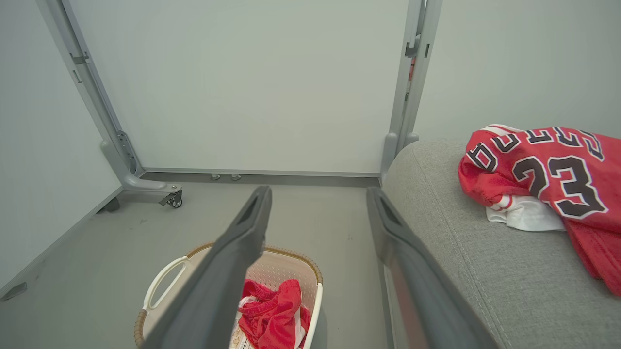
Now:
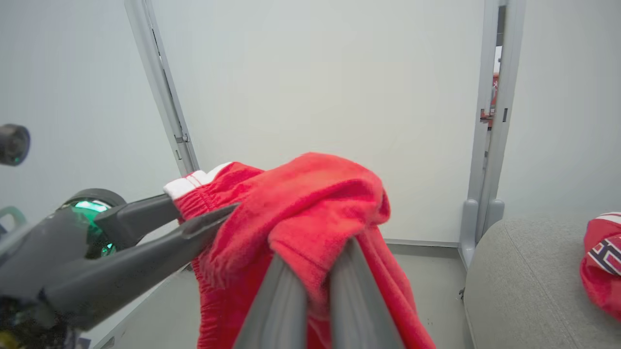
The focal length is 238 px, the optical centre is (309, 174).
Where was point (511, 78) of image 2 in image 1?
[435, 12]
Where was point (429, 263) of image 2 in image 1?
[353, 192]
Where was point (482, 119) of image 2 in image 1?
[407, 53]
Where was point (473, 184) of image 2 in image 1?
[394, 119]
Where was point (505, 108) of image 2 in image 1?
[428, 44]
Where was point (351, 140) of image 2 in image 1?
[284, 68]
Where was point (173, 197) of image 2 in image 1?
moved
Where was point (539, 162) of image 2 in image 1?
[450, 98]
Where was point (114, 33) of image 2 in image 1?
out of view
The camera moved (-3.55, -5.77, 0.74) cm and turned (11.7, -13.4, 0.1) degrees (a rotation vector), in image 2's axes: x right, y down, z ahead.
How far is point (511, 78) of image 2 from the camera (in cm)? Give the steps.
In image 1: (435, 12)
Lens distortion: too large to triangulate
Depth ~ 56.3 cm
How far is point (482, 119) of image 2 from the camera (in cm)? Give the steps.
In image 1: (407, 53)
Lens distortion: small
With the camera's turn undone = (407, 53) rotated by (-11.7, 13.4, -0.1) degrees = (468, 98)
Disparity in y = 98 - 119 = -21 px
Pixels from centre = 98 - 174 = -76 px
Depth = (focal length * move down - pixels from centre * move ahead) / disparity = (238 * (-5.77) - (-76) * 0.74) / (-21) = (-1373.26 - (-56.24)) / (-21) = -1317.02 / (-21) = 62.7 cm
